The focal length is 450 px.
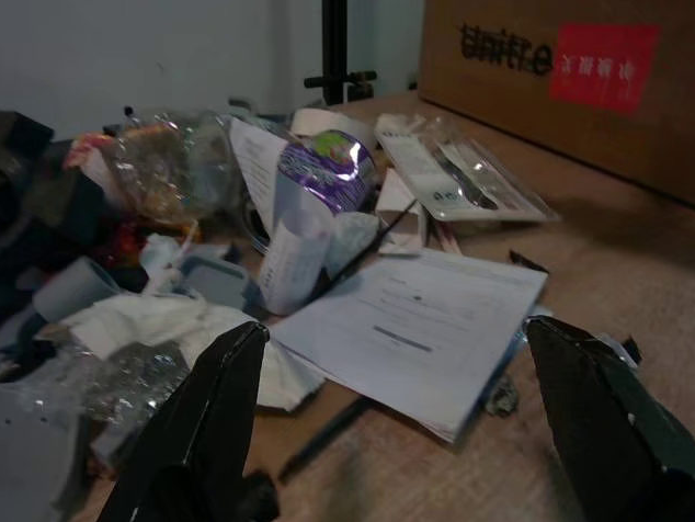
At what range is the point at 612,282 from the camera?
27.3cm

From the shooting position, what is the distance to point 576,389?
8.4 centimetres

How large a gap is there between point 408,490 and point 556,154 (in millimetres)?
402

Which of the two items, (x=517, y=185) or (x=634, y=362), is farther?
(x=517, y=185)

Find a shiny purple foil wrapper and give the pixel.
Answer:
(325, 169)

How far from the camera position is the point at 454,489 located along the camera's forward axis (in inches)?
6.45

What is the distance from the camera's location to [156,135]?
250 mm

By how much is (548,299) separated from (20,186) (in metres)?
0.30

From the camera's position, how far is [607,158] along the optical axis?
0.41 metres

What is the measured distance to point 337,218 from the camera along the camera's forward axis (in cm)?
26.9

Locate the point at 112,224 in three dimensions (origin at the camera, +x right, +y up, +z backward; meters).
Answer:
(-0.148, 0.023, -0.280)

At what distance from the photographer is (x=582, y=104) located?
16.41 inches

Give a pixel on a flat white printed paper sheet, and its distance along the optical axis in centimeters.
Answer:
(419, 328), 22.2 centimeters

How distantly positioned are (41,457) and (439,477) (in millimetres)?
147

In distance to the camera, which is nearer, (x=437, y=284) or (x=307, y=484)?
(x=307, y=484)

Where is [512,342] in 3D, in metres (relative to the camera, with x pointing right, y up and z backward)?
(0.079, -0.039, -0.213)

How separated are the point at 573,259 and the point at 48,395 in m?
0.30

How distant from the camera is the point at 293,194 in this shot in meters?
0.25

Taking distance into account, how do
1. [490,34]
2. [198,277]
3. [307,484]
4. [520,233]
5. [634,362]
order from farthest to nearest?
[490,34] > [520,233] > [198,277] > [634,362] > [307,484]
